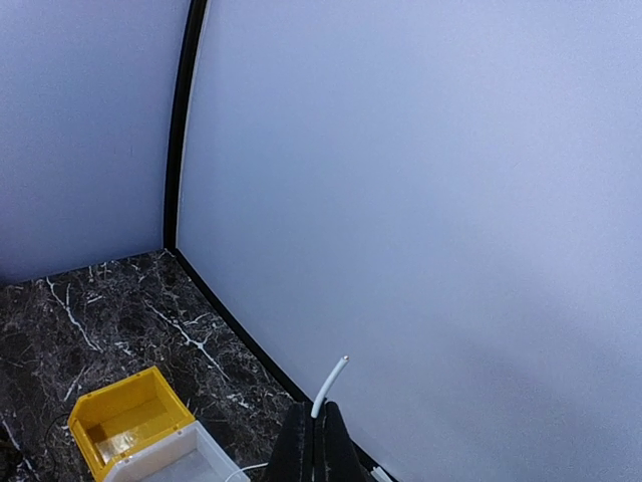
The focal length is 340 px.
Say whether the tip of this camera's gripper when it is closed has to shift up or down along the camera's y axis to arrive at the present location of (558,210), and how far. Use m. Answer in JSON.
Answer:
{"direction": "up", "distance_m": 0.083}

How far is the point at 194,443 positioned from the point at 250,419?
4.77 inches

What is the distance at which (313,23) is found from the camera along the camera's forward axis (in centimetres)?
45.0

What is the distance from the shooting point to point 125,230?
840 mm

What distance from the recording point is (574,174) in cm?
26.3

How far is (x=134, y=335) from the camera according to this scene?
0.62m

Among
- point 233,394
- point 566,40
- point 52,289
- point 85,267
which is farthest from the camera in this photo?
point 85,267

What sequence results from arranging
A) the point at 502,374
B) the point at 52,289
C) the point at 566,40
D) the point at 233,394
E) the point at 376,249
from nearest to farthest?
the point at 566,40 < the point at 502,374 < the point at 376,249 < the point at 233,394 < the point at 52,289

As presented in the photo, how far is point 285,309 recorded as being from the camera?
628 mm

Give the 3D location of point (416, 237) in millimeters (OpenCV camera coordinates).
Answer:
(129, -5, 410)

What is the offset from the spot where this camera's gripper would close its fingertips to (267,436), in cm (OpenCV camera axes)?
(-7.6, 27.8, 42.4)

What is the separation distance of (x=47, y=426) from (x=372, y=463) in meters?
0.57

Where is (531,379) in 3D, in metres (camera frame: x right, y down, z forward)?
(0.257, 0.161, 0.324)

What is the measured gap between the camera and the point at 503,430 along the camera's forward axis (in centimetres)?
35.5

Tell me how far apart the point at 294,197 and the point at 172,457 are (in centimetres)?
45.4

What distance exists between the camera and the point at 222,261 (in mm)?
762

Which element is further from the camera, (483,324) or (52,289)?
(52,289)

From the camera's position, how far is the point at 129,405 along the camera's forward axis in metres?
0.47

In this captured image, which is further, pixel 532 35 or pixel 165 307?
pixel 165 307

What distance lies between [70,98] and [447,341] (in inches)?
32.81

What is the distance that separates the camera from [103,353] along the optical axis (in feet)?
1.82

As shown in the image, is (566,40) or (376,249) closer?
(566,40)

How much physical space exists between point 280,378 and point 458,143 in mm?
544

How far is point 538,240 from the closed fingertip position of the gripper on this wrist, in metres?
0.32

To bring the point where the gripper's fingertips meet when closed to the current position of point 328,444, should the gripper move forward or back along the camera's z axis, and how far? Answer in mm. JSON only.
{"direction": "back", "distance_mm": 24}

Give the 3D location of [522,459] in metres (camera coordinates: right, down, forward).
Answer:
(0.281, 0.290, 0.334)

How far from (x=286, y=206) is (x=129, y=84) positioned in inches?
19.15
